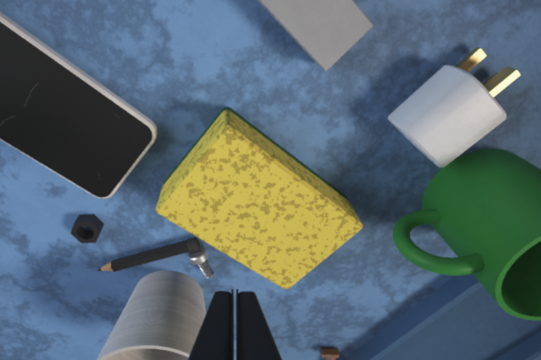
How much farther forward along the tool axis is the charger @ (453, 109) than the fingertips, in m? 0.094
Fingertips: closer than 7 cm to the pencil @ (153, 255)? nope
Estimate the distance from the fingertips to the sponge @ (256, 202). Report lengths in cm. 9.0
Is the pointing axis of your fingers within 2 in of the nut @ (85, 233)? nope
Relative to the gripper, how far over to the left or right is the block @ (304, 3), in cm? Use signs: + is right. 3.3
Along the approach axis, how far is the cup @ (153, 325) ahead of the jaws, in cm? 6.1
